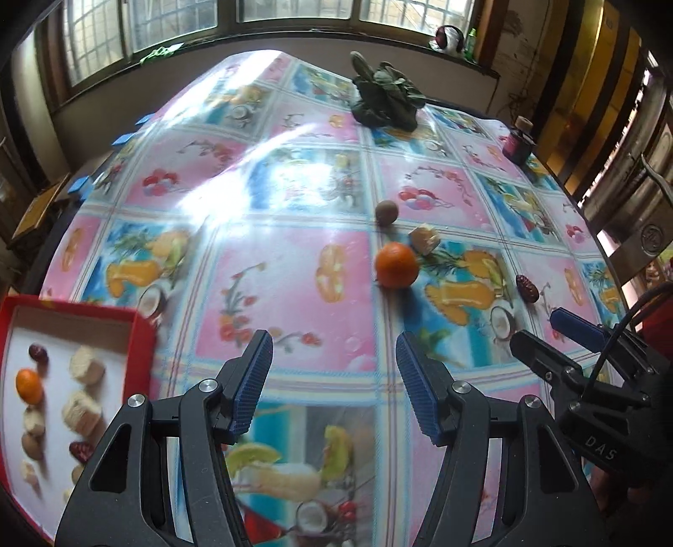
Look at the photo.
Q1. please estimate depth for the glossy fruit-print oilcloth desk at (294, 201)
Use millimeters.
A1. 246

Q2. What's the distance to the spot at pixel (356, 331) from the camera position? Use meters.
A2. 0.179

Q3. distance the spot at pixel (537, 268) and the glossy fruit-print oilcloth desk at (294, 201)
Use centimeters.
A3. 28.0

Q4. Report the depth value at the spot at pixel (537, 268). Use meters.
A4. 0.229

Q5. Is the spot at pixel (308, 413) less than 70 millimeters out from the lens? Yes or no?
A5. No.

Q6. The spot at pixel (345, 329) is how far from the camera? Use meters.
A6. 0.179

